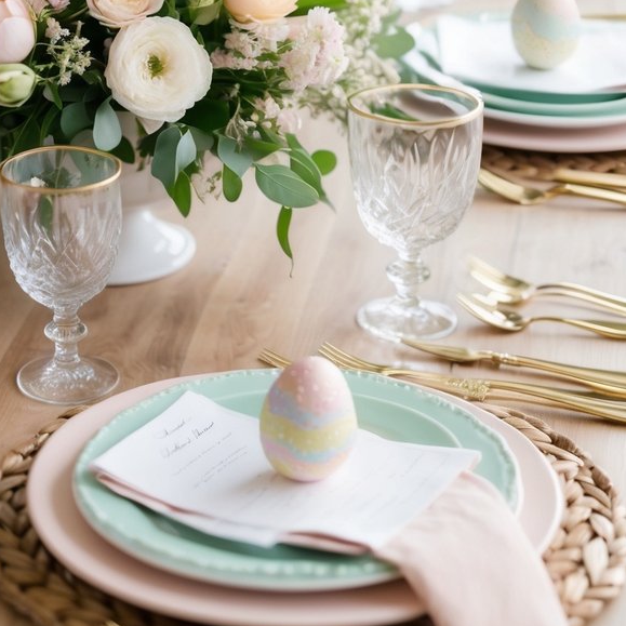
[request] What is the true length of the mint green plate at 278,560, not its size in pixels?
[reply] Estimated 0.214 metres.
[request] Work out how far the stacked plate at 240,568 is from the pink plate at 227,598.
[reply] About 0.016 metres apart.
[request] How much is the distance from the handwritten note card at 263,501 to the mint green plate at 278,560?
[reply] Looks like 0.048 metres.
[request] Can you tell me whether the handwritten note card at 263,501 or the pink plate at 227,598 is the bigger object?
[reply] The pink plate is bigger.
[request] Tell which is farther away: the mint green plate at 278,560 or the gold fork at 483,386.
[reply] The gold fork is more distant.
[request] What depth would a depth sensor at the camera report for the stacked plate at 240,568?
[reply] About 1.175 metres.
